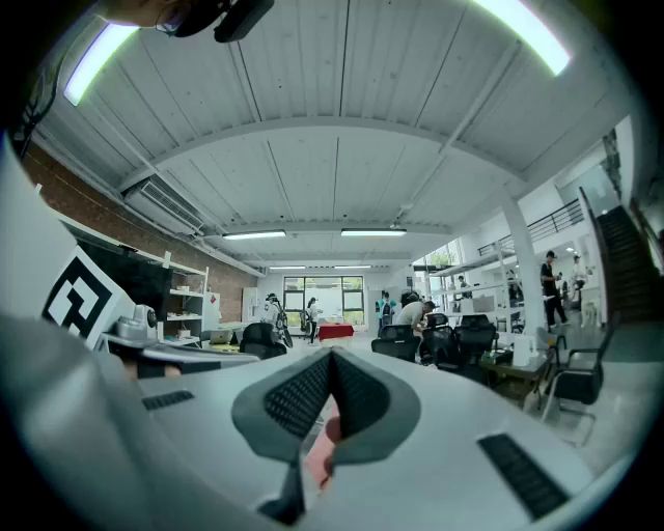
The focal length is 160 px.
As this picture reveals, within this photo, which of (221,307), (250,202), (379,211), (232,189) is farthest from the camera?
(221,307)

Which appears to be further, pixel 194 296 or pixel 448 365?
pixel 194 296

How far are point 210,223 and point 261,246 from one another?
1.510 meters

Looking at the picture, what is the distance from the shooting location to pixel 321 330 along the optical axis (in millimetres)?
3583

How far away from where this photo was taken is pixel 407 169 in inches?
64.36

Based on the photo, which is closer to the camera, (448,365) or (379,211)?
(448,365)

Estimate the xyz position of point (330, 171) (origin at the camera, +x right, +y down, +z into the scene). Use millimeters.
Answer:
(-49, -1188, 1732)

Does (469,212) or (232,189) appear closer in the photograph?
(232,189)

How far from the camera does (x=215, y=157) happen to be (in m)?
1.287

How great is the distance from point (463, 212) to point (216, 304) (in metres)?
5.335

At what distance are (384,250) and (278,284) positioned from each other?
356.7 cm

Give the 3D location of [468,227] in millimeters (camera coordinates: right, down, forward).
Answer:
(2647, -815, 2488)

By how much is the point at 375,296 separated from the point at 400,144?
4459mm

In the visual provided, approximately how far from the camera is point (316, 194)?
2.171 m

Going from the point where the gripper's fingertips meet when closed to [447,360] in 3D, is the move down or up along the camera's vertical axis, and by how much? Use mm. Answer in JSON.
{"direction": "down", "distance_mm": 1029}

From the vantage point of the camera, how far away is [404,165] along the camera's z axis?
5.176 feet

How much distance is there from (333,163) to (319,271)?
372.2cm

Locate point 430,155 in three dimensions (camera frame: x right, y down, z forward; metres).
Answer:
(1.076, -1.282, 1.371)

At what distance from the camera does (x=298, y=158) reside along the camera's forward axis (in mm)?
1506

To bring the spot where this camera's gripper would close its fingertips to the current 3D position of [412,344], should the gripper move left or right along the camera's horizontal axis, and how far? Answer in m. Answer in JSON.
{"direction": "right", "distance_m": 0.761}

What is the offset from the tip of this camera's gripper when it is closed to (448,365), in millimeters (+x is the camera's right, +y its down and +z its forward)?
(1115, 888, 1068)

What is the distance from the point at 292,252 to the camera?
4542 mm

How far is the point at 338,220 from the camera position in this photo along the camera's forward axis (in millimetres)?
2904

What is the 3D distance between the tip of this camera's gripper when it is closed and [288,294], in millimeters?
5163

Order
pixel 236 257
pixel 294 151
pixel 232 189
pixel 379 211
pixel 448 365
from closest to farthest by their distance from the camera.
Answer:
pixel 448 365 → pixel 294 151 → pixel 232 189 → pixel 379 211 → pixel 236 257

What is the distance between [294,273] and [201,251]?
2766mm

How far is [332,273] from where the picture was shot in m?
5.072
